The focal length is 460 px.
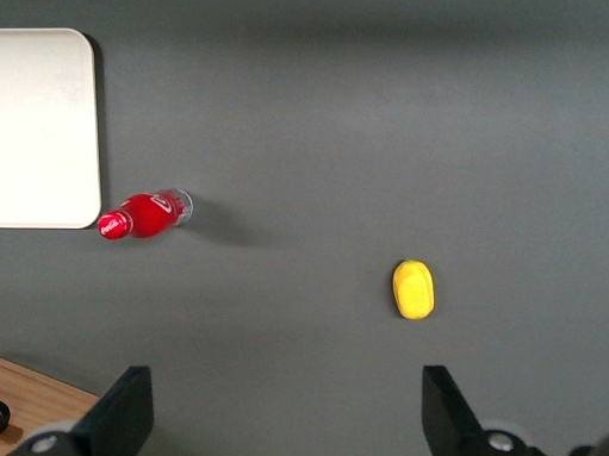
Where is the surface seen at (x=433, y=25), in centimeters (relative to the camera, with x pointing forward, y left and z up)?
(58.5, -16.7, 26.3)

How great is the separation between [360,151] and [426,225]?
13.4cm

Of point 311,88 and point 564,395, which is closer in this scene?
point 311,88

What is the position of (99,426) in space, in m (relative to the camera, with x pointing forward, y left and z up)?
(0.109, 0.048, -0.047)

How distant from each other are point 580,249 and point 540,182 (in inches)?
4.32

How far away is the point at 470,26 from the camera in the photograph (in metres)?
0.584

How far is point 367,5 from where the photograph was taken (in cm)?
58.5

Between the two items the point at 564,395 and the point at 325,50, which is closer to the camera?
the point at 325,50

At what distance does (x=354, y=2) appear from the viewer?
1.920ft

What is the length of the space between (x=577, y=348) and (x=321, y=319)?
0.363 metres

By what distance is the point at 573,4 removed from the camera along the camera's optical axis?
57.5 centimetres

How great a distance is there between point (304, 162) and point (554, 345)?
17.14 inches

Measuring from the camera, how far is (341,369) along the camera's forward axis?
0.658 meters

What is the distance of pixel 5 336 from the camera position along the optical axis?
0.672m

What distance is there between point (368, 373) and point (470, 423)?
0.576 m

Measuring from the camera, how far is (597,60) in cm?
58.3

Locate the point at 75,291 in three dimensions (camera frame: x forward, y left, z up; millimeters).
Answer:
(657, 326, -90)

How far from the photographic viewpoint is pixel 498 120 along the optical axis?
23.61 inches

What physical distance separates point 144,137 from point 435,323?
0.476 metres

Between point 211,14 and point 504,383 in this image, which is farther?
point 504,383

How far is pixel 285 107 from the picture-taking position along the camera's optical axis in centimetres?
60.8
